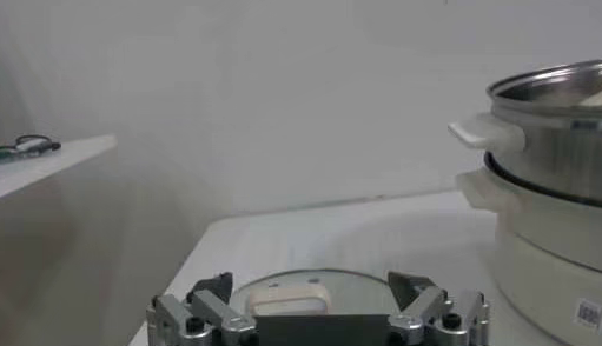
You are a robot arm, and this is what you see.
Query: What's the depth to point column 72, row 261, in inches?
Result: Approximately 33.1 inches.
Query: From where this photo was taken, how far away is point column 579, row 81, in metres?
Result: The depth is 0.455 metres.
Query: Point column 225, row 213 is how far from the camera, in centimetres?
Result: The camera is 77.7 centimetres from point column 225, row 213.
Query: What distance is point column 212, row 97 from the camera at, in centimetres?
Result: I'd say 70.7 centimetres.
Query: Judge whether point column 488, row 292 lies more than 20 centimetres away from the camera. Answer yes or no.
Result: yes
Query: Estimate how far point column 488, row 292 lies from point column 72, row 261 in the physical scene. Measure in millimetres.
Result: roughly 833 millimetres
